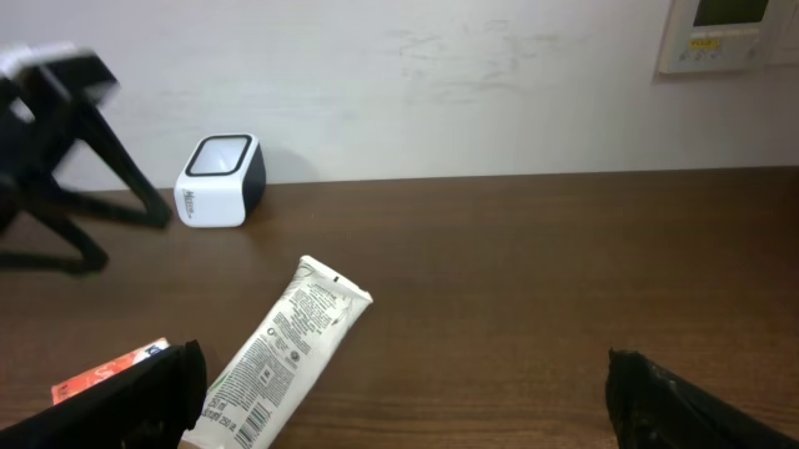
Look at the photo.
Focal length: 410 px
To centre the tube in a zoomed-in view, which direction should the view window pan, left or right? left
Which direction, left or right, would the tube travel in this view if relocated to the gripper's other side? right
To push the barcode off the nearer of the photo's left and right edges, which side of it do I poke, right or left? right
The barcode gets reached by a sideways scan starting at the image centre if the scan goes which way, right or left? left
